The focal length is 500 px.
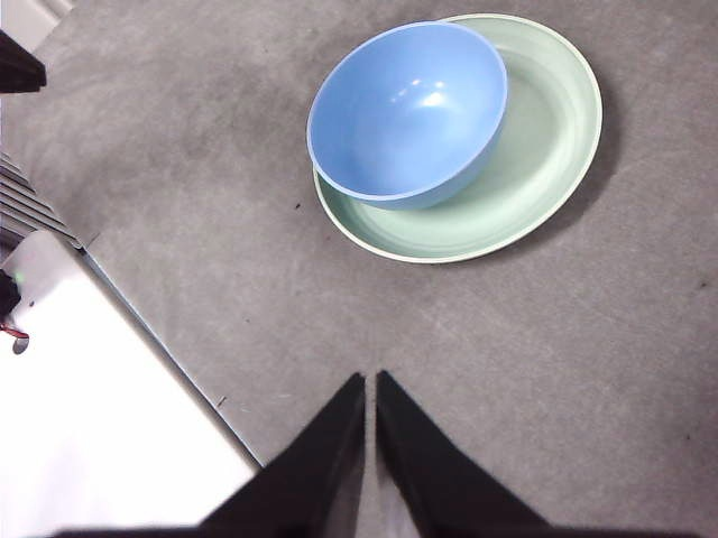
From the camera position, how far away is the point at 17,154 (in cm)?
56.4

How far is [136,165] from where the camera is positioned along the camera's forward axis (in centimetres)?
48.7

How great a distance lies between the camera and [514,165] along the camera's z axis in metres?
0.35

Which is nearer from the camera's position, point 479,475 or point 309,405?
point 479,475

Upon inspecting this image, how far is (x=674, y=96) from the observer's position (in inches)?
13.01

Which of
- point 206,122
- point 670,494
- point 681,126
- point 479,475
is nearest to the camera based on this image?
point 479,475

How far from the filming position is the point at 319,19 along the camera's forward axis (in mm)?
476

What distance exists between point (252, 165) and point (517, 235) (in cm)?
23.9

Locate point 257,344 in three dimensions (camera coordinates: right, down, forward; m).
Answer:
(-0.080, 0.056, 0.367)

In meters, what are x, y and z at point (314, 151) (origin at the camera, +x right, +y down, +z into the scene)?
(-0.036, -0.078, 0.342)

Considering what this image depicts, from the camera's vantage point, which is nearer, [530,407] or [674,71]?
[530,407]

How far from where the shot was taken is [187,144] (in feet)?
1.55

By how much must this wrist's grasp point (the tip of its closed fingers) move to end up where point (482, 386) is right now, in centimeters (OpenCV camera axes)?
(6.8, 4.2, 18.1)

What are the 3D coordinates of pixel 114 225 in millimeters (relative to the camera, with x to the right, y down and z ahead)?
(-232, -38, 465)

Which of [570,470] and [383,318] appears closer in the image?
[570,470]

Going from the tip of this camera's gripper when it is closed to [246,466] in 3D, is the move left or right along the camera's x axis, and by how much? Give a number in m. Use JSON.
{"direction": "left", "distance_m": 0.081}

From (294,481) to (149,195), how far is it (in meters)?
0.44

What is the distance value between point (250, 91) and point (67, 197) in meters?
0.21

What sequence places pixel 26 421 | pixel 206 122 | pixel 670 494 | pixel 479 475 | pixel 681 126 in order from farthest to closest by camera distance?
pixel 206 122, pixel 26 421, pixel 681 126, pixel 670 494, pixel 479 475

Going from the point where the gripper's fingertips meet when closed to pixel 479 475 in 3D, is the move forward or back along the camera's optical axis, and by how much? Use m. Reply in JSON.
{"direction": "back", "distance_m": 0.045}

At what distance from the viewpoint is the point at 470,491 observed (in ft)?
0.24

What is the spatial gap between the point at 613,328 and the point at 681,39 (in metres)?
0.21

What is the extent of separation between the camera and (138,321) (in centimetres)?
41.8

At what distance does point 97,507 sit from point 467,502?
0.38 meters

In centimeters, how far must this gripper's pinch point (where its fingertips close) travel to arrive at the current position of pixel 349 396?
1.7

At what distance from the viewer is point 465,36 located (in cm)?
33.3

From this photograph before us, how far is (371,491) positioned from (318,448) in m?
0.24
